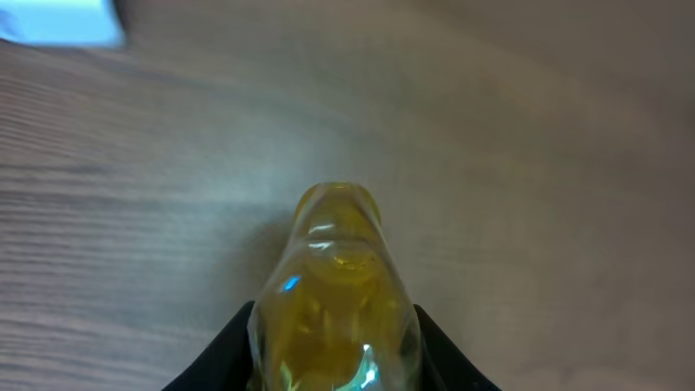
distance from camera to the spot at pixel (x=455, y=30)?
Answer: Looks like 15.8 in.
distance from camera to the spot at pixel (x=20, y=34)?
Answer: Looks like 10.8 in.
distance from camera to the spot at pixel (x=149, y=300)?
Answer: Looks like 11.4 in.
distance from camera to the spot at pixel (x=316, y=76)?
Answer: Looks like 13.8 in.
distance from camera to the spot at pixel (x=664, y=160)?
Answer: Looks like 18.5 in.
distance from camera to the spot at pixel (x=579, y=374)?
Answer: Looks like 15.6 in.
